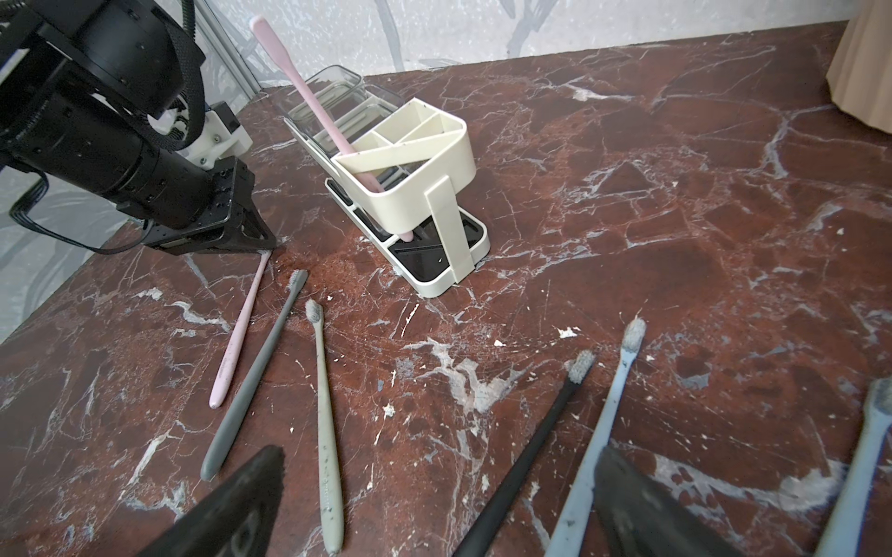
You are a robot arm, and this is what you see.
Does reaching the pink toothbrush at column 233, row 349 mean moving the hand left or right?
Left.

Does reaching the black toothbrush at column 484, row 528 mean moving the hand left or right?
Right.

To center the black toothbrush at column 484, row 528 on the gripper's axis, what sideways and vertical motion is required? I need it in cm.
2.8 centimeters to the right, then 11.1 centimeters down.

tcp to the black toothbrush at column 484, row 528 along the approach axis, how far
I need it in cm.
3.9 centimeters.

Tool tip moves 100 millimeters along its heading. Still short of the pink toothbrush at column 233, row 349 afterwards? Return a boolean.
True

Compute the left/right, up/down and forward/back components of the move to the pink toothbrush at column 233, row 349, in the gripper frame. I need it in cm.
19.7 centimeters to the left, then 10.3 centimeters down, then 18.0 centimeters forward.

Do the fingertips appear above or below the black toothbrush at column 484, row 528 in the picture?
Above.

